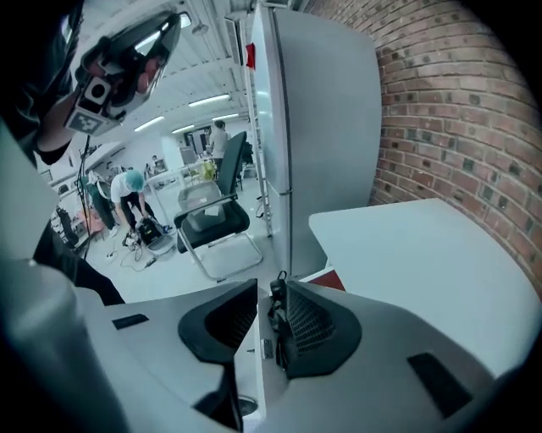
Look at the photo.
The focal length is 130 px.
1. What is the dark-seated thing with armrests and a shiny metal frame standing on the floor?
An office chair
2. Work out how far the tall white cabinet at <322, 109> is from the camera's viewpoint. (in millimetres) A rough figure will do. Don't use digits.
three hundred eighty-three millimetres
3. So how far away from us is point <200, 184> in this picture (millimetres)? A rough figure will do. Don't use digits.
nine hundred forty-seven millimetres
4. Which is farther out, point <303, 271> or point <185, 204>?
point <303, 271>
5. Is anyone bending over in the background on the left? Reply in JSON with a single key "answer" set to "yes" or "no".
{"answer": "yes"}
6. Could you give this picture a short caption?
Gripper's view of a busy workspace
